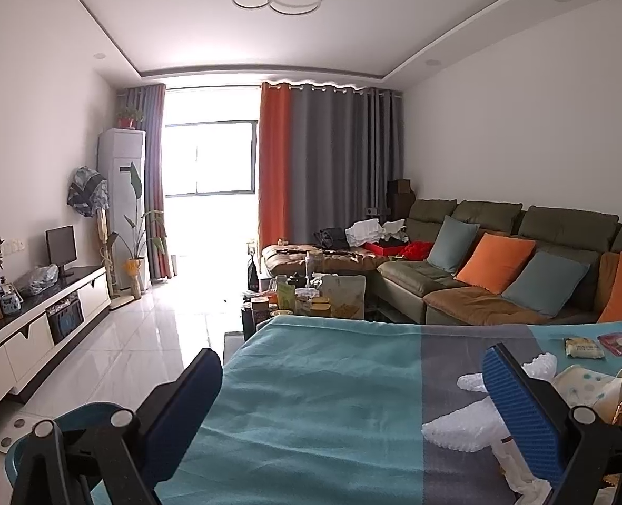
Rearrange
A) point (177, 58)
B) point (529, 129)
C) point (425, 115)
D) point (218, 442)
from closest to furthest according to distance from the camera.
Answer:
point (218, 442) → point (529, 129) → point (177, 58) → point (425, 115)

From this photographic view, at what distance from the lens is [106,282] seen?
2605 mm

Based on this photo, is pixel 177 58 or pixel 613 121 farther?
pixel 177 58

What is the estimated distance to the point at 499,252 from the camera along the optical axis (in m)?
1.739

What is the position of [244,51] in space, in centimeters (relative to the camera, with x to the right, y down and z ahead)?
(-71.7, -197.0, 269.9)

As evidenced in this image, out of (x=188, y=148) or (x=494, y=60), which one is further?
(x=188, y=148)

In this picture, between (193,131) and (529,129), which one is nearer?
(529,129)

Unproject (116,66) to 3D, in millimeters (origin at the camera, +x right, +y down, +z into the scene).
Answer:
(-2036, -1856, 2426)

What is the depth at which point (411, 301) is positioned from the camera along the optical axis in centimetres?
194.6

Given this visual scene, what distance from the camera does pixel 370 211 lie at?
3.769 m

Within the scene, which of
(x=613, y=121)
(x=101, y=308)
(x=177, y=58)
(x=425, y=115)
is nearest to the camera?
(x=613, y=121)

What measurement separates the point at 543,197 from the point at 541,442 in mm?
2309

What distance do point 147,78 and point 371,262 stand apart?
3103 millimetres

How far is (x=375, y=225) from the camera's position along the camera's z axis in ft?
10.374

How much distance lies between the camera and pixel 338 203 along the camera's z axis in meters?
3.845

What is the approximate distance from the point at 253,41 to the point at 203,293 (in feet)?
8.102

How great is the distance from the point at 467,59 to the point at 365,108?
1515 millimetres

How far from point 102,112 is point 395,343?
12.282 ft

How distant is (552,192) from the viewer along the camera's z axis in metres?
1.676

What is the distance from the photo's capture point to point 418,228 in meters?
2.903

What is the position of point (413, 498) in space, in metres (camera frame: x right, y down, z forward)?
(0.062, 0.163, 0.160)

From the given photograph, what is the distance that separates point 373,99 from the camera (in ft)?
12.065

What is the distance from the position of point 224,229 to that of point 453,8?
3.390m
